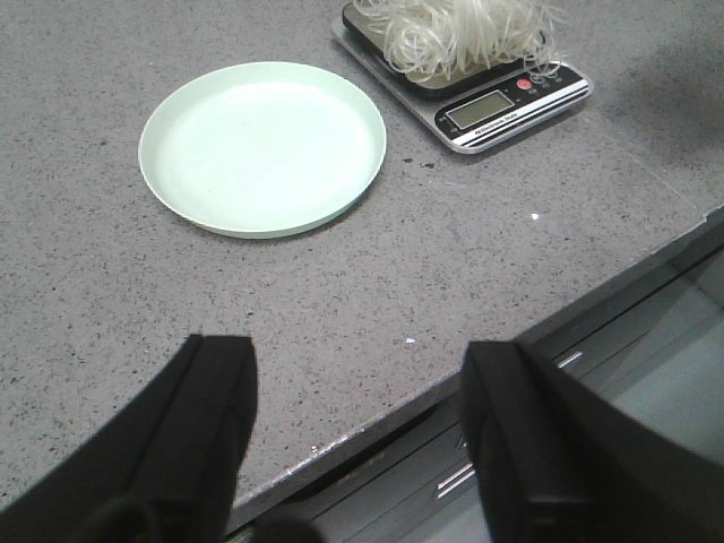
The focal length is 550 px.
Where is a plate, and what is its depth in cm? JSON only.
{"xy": [263, 149], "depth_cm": 43.1}
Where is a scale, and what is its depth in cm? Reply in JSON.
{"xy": [476, 110], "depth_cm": 43.8}
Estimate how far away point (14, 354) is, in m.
0.332
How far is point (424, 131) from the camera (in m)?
0.453
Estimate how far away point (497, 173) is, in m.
0.426
